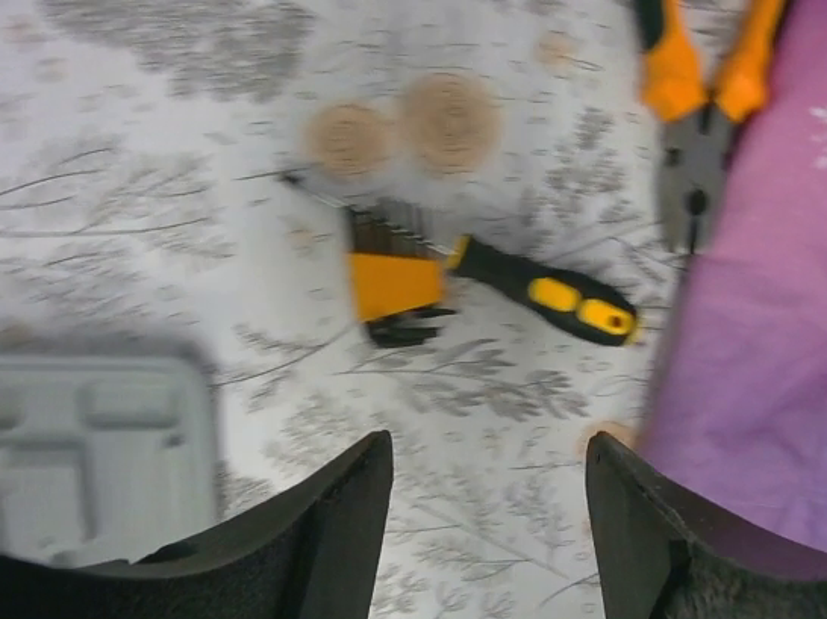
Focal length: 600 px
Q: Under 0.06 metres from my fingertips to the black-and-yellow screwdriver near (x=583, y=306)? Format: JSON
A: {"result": false}
